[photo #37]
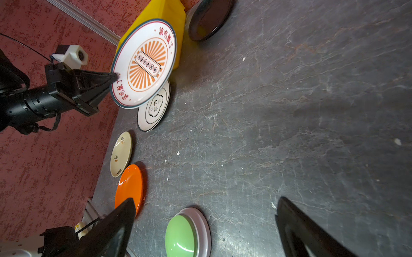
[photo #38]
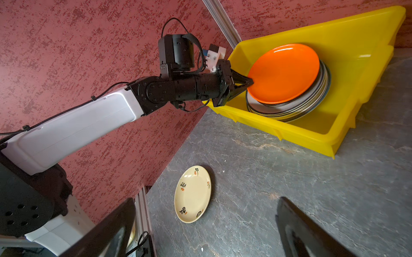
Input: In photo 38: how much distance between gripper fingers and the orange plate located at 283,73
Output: 0.370 metres
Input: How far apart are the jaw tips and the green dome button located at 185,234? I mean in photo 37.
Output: 0.178 metres
